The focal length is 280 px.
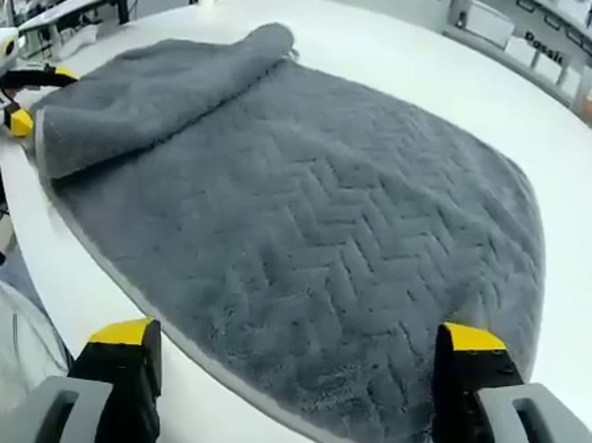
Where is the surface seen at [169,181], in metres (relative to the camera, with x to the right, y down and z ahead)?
(-0.093, -0.028, 0.189)

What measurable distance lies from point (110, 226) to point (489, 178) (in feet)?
1.09

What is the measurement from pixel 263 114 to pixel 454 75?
0.42 metres

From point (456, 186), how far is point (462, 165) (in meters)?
0.04

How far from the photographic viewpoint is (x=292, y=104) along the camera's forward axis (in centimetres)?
26.8

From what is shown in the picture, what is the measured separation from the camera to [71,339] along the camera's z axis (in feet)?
0.37

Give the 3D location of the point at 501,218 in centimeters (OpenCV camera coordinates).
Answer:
(18.0, 0.1, 19.6)

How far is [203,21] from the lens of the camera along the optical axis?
0.51 meters

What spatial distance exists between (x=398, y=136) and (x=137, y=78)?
32.5 cm

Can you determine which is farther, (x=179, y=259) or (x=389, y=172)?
(x=389, y=172)

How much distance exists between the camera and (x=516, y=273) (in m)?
0.16

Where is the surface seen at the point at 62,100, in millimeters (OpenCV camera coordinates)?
(-321, -157, 254)

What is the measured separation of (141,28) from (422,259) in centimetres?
75.9

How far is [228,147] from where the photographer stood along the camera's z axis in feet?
0.71

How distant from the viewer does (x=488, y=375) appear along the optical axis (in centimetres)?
6.7

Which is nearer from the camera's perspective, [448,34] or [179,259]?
[179,259]

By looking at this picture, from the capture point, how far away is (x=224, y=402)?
0.11 m

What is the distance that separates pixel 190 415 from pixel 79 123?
0.690ft

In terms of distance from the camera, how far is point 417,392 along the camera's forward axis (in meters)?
0.11

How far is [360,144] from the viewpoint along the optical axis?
0.24m

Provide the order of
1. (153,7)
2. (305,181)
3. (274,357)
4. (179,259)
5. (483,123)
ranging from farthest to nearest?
1. (153,7)
2. (483,123)
3. (305,181)
4. (179,259)
5. (274,357)

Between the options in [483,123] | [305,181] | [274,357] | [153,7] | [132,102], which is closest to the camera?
[274,357]

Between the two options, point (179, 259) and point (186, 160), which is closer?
point (179, 259)
